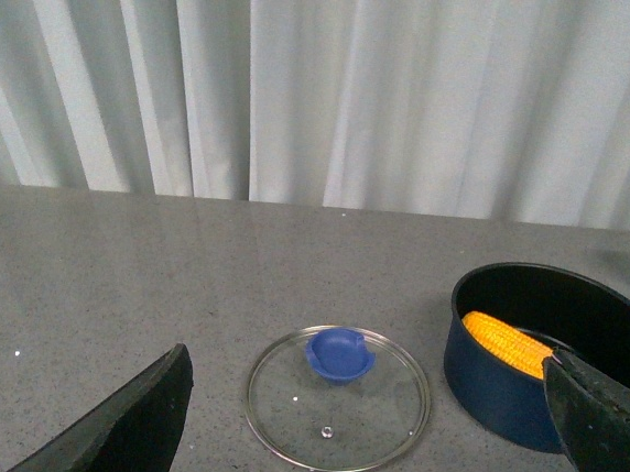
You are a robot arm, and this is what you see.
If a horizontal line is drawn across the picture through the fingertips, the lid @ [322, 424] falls below it.
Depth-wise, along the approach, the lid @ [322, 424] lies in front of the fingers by 18.1 cm.
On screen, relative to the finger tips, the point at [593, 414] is lower.
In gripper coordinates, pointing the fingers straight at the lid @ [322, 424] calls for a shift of 0.9 cm to the left and 23.1 cm down.
